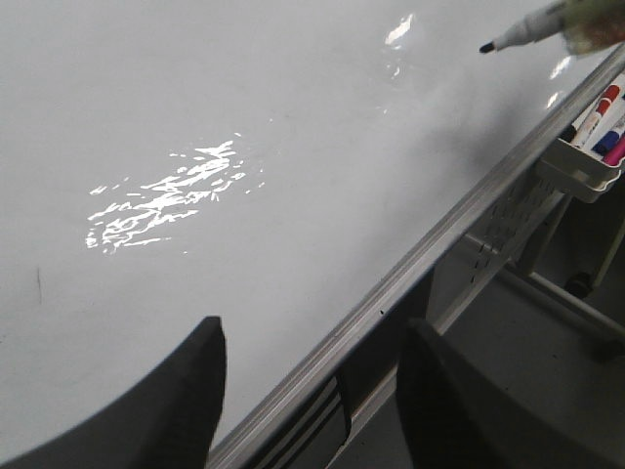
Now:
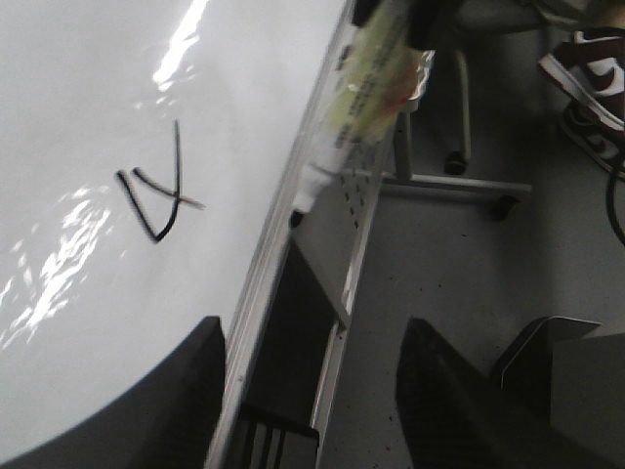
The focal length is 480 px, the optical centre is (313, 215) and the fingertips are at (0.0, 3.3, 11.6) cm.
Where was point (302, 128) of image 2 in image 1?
[514, 152]
